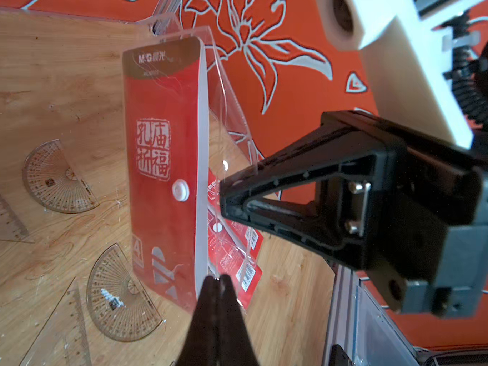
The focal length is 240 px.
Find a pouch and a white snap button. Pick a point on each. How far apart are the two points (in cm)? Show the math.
Pouch: pixel (162, 165), depth ≈ 15.0 cm
White snap button: pixel (181, 191), depth ≈ 14.5 cm
Gap across the image ≈ 1.9 cm
Depth gap = 15.0 − 14.5 = 0.5 cm
Distance = √(gap across the image² + depth gap²) = √(1.9² + 0.5²) = 2.0 cm
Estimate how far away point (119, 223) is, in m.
0.30
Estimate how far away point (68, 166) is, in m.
0.30
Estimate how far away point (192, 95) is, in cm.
13.3
